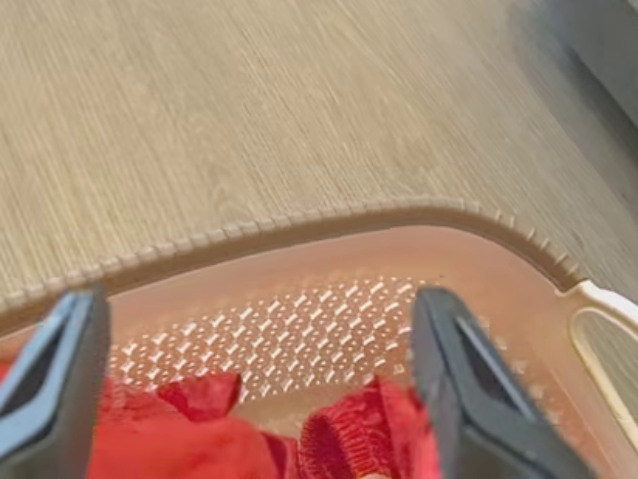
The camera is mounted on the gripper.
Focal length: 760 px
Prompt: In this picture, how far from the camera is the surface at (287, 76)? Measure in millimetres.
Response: about 530 mm

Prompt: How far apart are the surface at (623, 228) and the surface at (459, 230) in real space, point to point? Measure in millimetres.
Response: about 286 mm

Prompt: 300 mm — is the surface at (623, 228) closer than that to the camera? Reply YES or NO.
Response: NO

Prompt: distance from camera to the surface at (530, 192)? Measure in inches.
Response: about 21.2 in

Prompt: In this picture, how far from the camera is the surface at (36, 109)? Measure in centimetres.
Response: about 46.0 cm

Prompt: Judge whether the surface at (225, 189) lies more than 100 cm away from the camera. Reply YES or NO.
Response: NO

